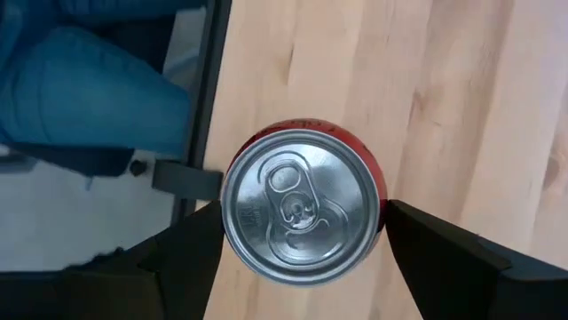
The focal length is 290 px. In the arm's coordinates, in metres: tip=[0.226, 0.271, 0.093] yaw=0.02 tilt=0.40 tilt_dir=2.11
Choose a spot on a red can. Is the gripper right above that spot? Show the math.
Red can: pixel (302, 206)
Going straight down, the gripper lands at: (310, 210)
Gap right in the image ≈ -0.001 m
Gap up in the image ≈ 0.003 m
Image right, in the arm's axes = (cos(yaw), sin(yaw)) = (cos(0.02), sin(0.02)) = (1.000, 0.020)
Image up, in the arm's axes = (-sin(yaw), cos(yaw)) = (-0.020, 1.000)
Move = gap right × image right + gap up × image up = -0.001 × (1.000, 0.020) + 0.003 × (-0.020, 1.000) = (-0.001, 0.003) m
Target = tip + move = (0.226, 0.271) + (-0.001, 0.003) = (0.225, 0.274) m
Distance to move = √((-0.001)² + 0.003²) = 0.003 m
Lined up (within 0.02 m)? 0.003 < 0.02, so yes
